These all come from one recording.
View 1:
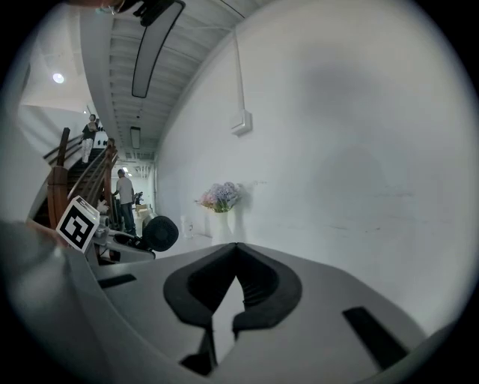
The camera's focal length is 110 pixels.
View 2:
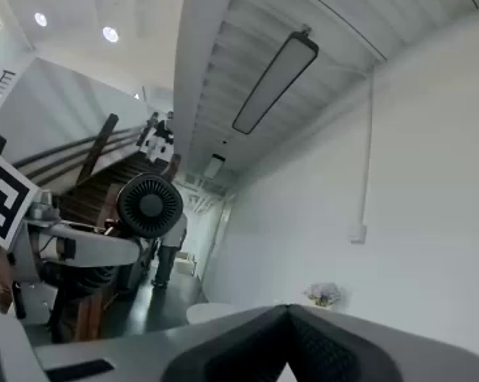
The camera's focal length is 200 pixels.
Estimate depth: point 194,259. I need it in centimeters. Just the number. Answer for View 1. 7.4
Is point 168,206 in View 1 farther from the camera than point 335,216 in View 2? yes
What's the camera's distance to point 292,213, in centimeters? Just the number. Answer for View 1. 34.0
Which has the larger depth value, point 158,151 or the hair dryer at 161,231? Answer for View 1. point 158,151
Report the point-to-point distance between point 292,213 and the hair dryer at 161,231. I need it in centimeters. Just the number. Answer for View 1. 36.0
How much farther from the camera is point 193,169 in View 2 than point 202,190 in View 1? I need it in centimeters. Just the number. 398.2
